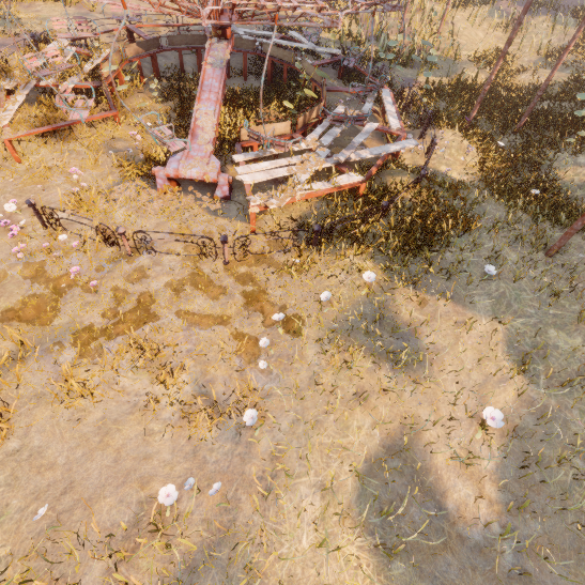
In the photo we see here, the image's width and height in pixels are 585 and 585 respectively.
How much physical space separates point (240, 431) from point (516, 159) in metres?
12.7

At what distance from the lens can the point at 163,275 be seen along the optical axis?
708cm

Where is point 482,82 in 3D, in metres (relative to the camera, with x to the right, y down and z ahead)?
(9.65, -10.61, 16.64)

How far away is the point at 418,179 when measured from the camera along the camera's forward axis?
356 inches

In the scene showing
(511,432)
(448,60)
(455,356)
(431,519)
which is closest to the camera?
(431,519)

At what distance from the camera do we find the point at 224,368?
6.18m

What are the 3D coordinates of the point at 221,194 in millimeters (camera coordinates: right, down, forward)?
(-1749, -2465, 8534)

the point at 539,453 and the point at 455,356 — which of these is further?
the point at 455,356

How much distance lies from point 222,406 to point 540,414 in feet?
17.6

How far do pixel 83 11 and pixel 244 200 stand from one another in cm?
1521

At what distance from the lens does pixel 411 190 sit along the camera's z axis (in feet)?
30.1

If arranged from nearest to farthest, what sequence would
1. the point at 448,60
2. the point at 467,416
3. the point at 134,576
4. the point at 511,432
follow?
the point at 134,576, the point at 511,432, the point at 467,416, the point at 448,60

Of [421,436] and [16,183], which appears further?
[16,183]

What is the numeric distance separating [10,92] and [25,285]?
7.34m

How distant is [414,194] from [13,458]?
9317mm

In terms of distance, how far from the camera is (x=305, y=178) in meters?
8.28

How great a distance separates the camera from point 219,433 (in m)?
5.63

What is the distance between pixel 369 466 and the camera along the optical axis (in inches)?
202

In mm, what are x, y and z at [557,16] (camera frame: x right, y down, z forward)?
(15550, -16164, 18989)

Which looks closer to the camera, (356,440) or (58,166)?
(356,440)

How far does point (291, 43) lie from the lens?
13.8m

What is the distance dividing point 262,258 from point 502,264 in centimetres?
513

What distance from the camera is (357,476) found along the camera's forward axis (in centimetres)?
487
